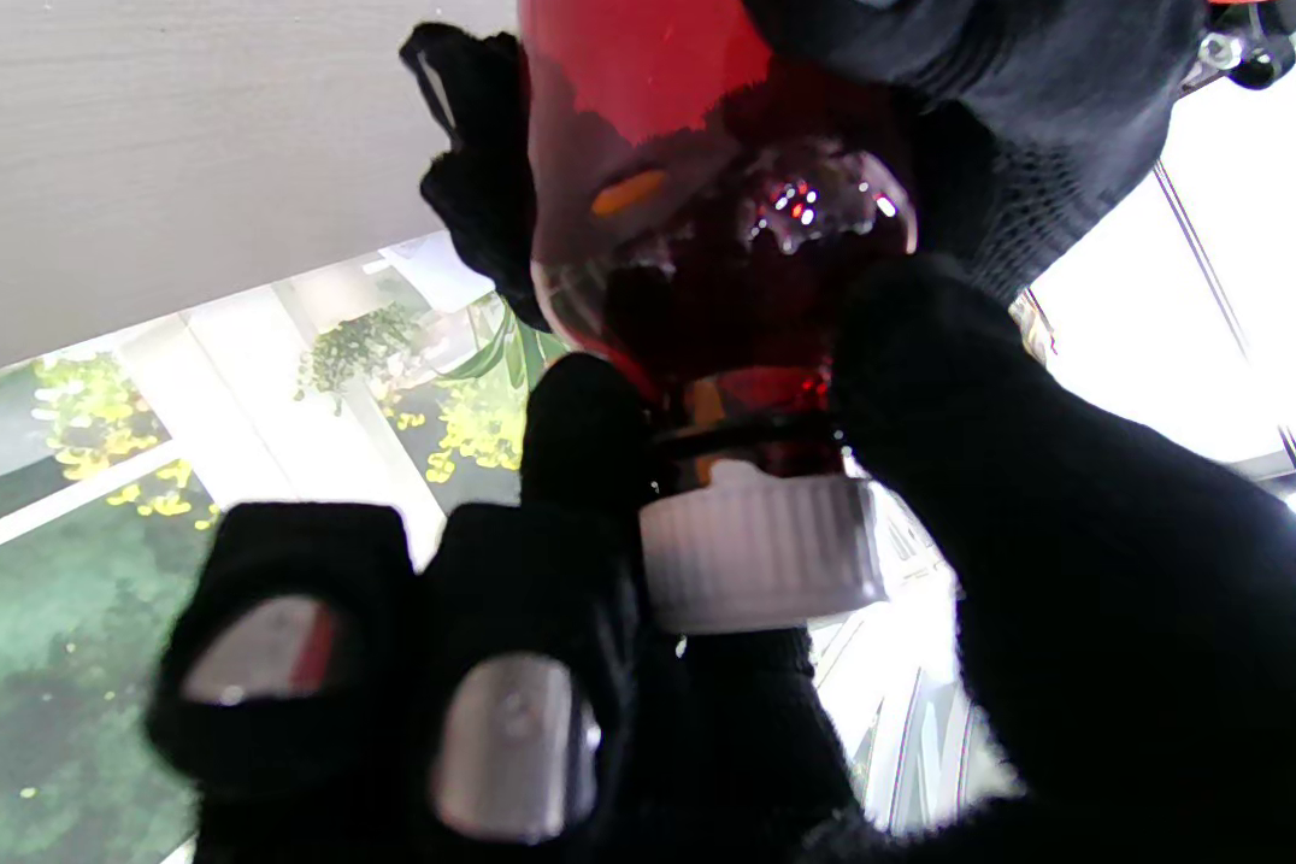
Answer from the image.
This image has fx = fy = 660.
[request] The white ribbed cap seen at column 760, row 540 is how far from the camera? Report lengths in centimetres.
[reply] 8.2 centimetres.
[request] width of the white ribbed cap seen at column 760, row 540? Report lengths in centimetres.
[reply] 2.1 centimetres.
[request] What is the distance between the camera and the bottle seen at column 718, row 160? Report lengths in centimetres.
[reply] 10.0 centimetres.
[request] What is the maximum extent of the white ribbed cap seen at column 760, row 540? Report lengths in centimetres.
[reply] 2.9 centimetres.
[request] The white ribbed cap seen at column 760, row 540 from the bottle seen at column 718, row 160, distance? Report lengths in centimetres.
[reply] 5.7 centimetres.
